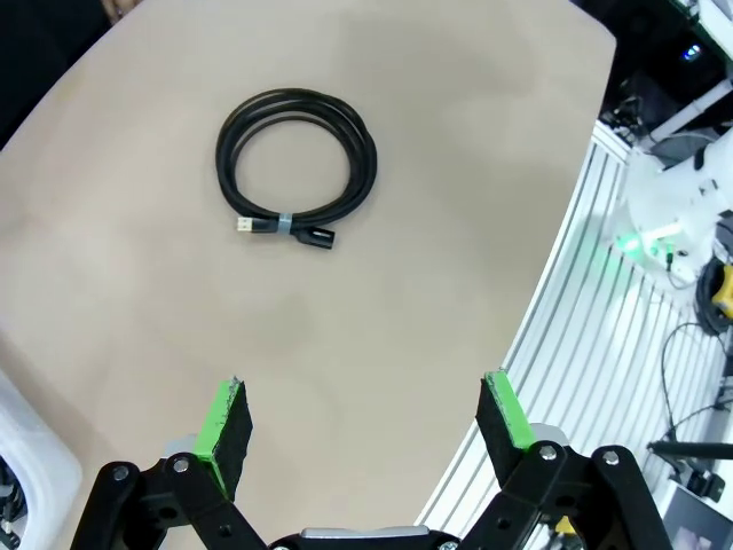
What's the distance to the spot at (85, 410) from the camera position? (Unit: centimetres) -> 30.3 centimetres.
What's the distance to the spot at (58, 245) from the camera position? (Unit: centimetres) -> 32.8 centimetres.
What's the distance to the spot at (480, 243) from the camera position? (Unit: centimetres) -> 40.1 centimetres.
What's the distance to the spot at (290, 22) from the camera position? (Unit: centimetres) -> 42.4 centimetres.
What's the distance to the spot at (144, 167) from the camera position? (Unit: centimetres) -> 35.9 centimetres.
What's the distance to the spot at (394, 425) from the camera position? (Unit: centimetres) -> 35.0 centimetres.
